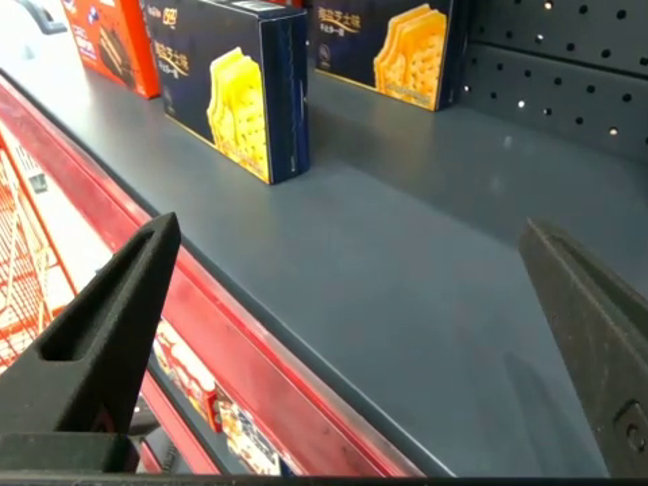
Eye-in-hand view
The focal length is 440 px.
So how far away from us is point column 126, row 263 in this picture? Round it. 10 centimeters
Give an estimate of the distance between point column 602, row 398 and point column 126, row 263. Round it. 10 centimeters
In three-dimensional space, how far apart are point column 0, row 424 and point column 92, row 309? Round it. 3 centimeters
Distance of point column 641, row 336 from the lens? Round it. 8 centimeters
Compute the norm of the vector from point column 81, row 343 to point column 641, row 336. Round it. 10 centimeters
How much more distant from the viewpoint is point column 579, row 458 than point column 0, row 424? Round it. 10 centimeters
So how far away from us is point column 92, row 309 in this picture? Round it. 9 centimeters
